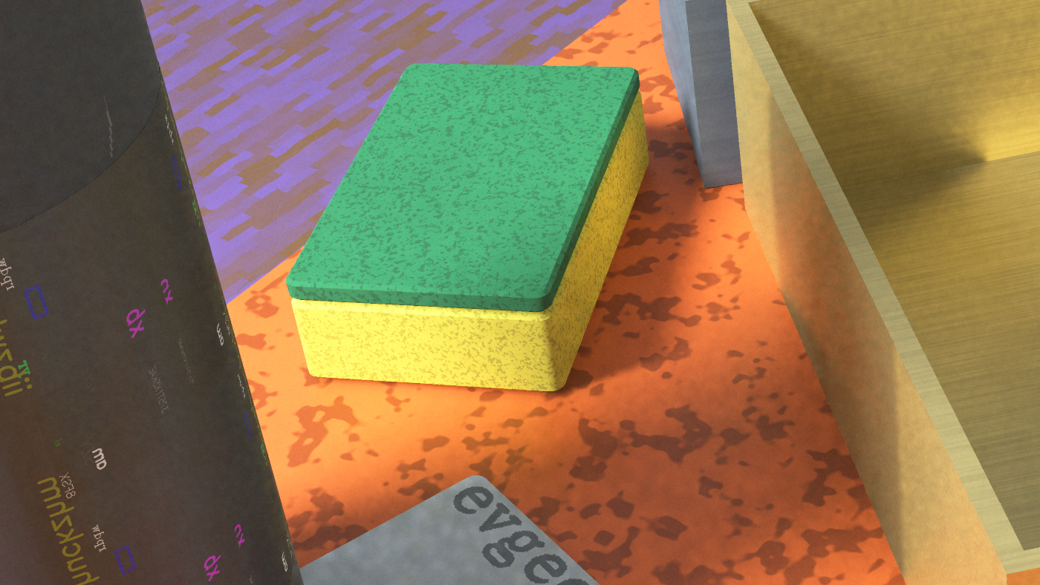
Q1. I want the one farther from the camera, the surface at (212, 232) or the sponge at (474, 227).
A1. the surface at (212, 232)

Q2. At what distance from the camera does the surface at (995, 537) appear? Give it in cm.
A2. 37.6 cm

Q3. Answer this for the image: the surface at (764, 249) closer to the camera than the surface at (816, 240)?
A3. nope

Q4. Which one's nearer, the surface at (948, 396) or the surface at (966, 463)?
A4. the surface at (966, 463)

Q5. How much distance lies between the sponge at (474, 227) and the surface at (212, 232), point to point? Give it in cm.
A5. 136.4 cm

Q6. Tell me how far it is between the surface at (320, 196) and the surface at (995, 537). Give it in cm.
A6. 155.2 cm

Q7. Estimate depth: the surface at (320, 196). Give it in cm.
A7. 189.9 cm

